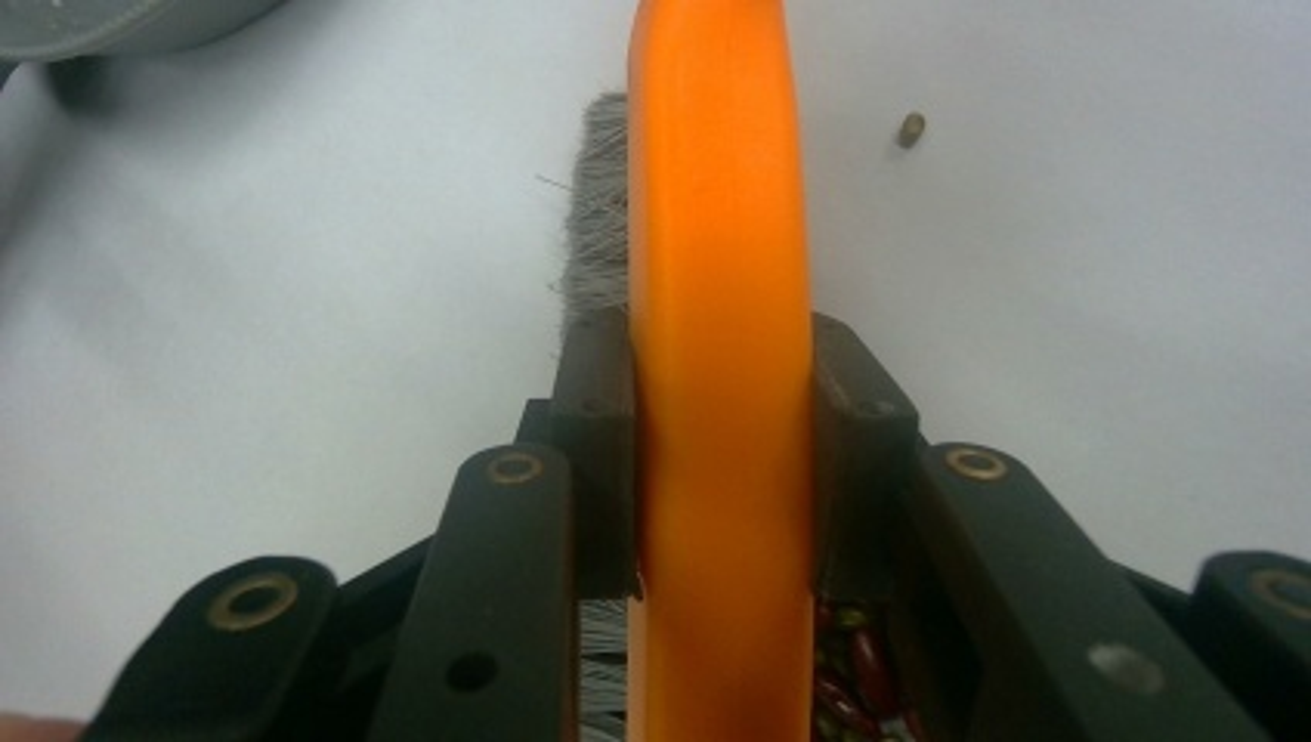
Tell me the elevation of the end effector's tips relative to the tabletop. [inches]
roughly 1 in
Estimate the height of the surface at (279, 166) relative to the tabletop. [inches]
roughly 0 in
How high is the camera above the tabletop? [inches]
roughly 5 in
